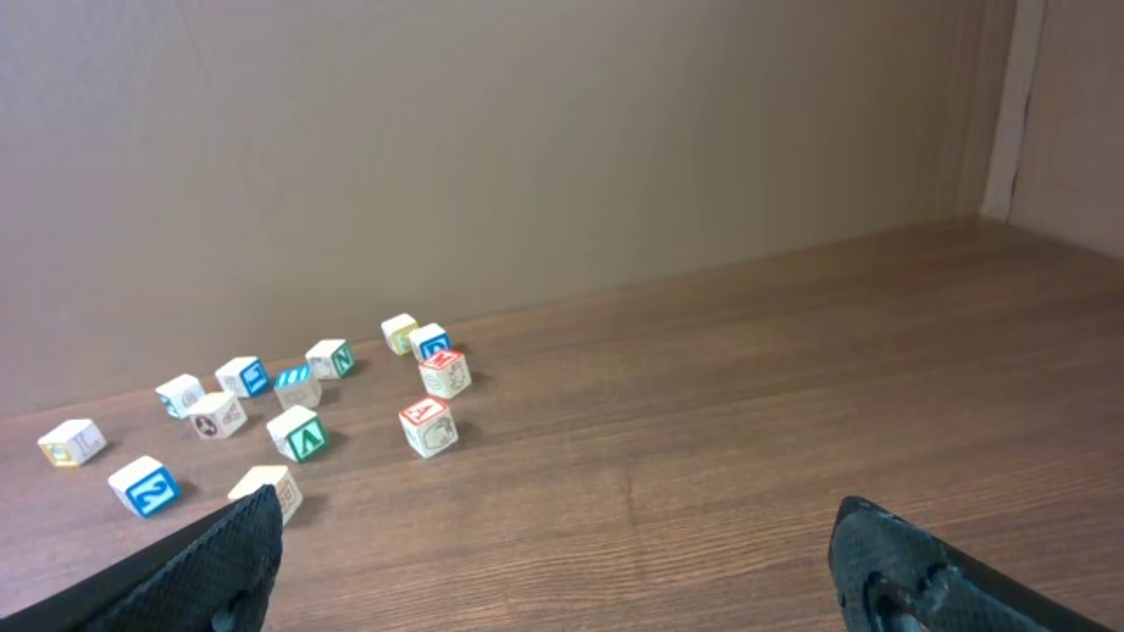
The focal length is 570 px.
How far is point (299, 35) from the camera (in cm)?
50.5
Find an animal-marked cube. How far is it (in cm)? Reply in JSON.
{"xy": [427, 418], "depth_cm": 42.1}
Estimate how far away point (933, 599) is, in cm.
7.0
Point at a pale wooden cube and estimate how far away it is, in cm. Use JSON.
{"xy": [216, 415], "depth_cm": 49.9}
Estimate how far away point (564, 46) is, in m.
0.532
